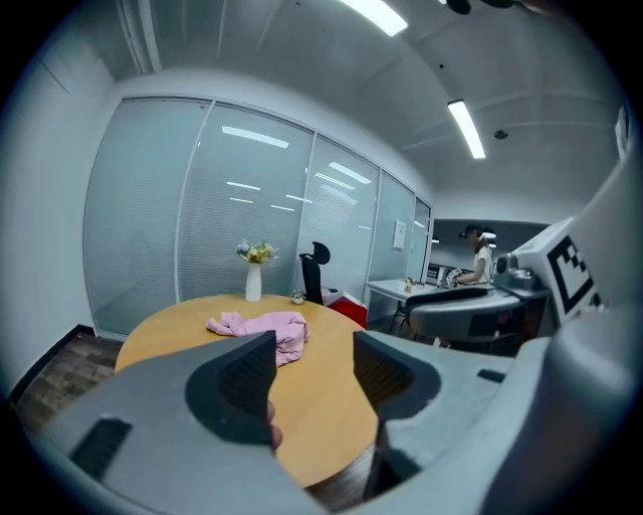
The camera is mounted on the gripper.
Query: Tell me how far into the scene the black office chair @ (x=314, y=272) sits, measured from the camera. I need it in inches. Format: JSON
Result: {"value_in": 42.9}
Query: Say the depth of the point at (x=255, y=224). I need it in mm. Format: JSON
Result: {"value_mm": 1295}
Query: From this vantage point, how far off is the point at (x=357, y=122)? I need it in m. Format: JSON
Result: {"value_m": 1.693}
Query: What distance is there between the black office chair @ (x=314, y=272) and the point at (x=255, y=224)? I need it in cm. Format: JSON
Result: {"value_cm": 70.4}
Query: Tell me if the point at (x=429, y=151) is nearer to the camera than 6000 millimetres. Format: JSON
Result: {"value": true}
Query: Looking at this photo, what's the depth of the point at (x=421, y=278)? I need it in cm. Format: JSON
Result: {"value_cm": 316.6}
